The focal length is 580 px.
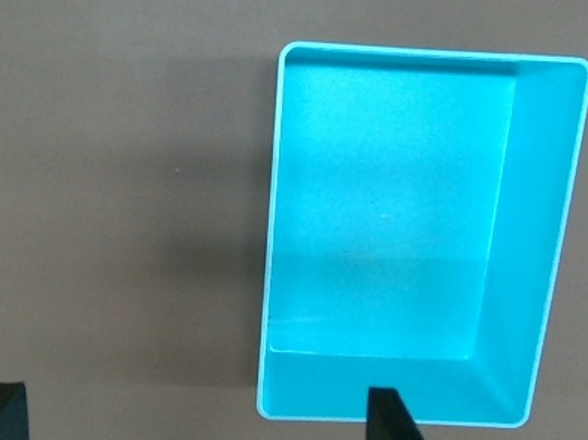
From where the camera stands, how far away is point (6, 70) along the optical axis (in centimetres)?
50.1

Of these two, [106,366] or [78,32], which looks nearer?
[78,32]

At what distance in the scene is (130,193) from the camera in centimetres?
54.3

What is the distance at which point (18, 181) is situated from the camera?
0.529 meters

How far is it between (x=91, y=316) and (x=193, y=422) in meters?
0.158

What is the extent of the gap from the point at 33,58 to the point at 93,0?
77 mm

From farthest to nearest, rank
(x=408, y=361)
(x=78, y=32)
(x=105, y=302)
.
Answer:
(x=408, y=361) → (x=105, y=302) → (x=78, y=32)

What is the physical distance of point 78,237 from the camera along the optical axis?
55.0 cm

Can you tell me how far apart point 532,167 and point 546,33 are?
0.128 meters

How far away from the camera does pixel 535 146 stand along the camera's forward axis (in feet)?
1.712

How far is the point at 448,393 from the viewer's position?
22.38 inches

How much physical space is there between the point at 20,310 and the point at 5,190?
126mm

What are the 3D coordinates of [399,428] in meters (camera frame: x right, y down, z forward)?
(0.023, 0.045, 0.130)

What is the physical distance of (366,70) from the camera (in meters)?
0.534

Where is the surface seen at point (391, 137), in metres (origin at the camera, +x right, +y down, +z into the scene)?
(0.091, -0.078, 0.554)

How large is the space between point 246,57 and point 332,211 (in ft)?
0.550

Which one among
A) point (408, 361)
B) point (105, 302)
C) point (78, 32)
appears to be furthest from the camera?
point (408, 361)

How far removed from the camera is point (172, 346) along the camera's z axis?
1.938ft

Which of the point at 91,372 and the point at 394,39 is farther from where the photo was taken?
the point at 91,372

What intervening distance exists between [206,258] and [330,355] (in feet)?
0.542

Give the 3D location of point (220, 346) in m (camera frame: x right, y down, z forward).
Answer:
(-0.077, 0.130, 0.596)

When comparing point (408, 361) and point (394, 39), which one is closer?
point (394, 39)

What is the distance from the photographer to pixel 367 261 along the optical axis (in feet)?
1.925
